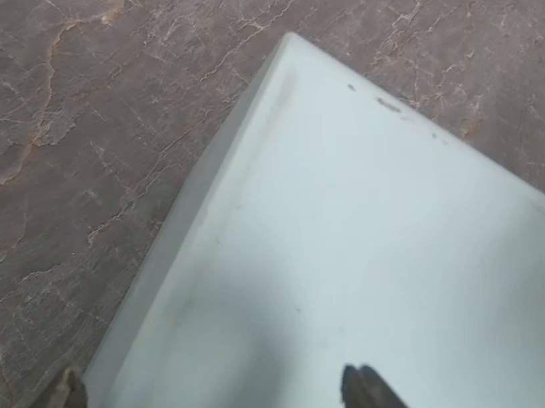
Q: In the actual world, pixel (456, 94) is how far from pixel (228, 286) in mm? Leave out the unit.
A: 347
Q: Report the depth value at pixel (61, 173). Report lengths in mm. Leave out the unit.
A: 259
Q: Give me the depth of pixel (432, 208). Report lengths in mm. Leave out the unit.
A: 143
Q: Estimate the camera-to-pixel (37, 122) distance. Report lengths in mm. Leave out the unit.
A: 258
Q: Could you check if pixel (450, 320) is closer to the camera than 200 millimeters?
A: yes
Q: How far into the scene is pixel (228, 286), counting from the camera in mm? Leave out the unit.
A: 112
